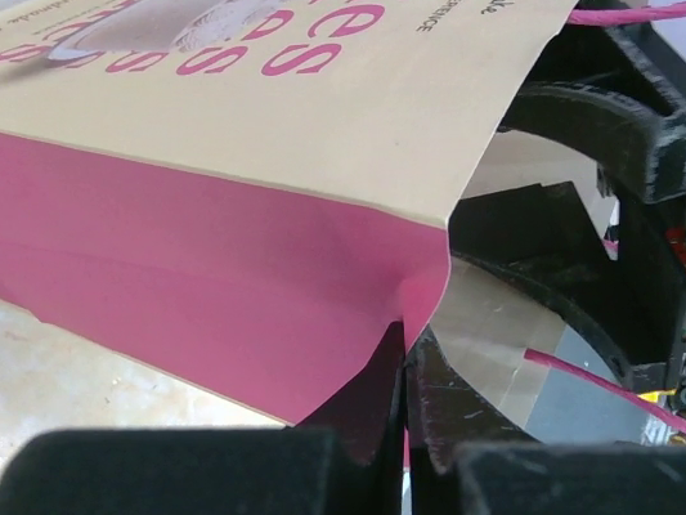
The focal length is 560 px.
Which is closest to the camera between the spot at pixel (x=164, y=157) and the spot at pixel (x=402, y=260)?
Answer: spot at pixel (x=402, y=260)
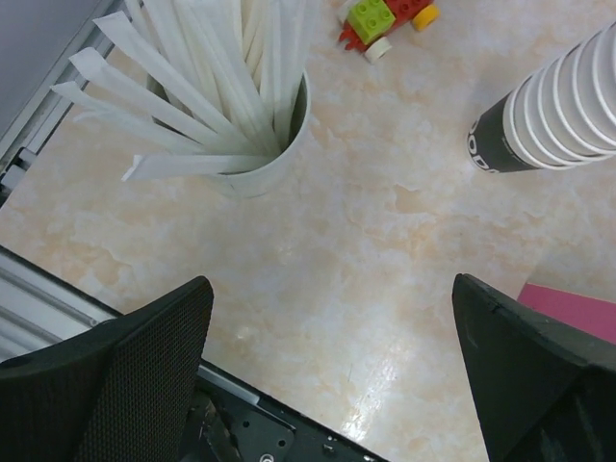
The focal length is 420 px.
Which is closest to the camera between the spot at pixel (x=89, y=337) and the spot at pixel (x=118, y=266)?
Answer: spot at pixel (x=89, y=337)
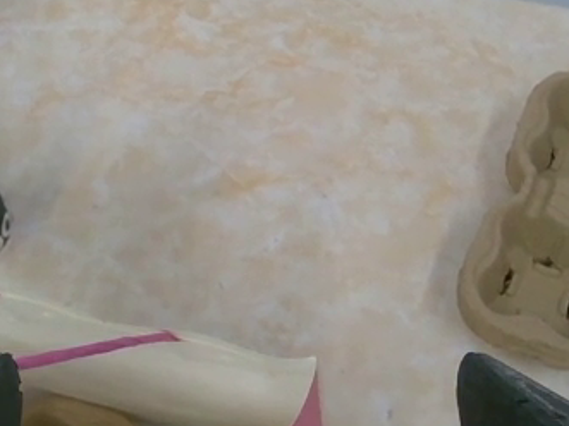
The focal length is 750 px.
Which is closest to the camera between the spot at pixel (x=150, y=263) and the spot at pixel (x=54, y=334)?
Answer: spot at pixel (x=54, y=334)
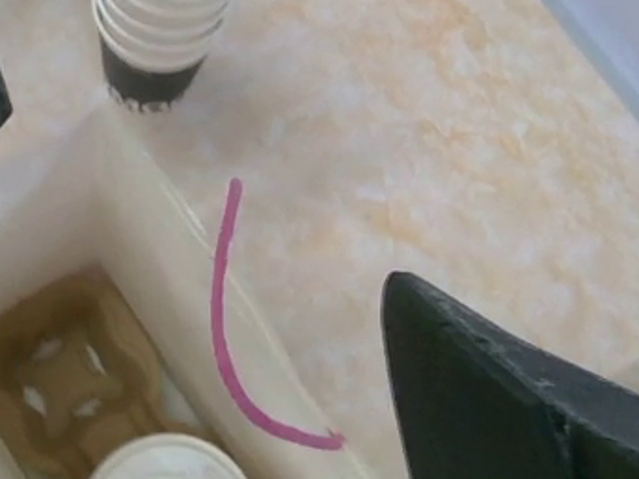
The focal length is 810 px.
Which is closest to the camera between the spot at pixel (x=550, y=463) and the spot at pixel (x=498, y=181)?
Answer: spot at pixel (x=550, y=463)
